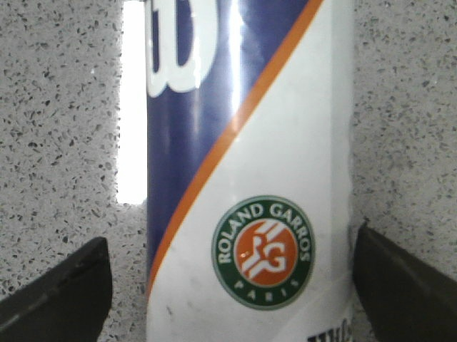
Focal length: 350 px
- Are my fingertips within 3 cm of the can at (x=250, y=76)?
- No.
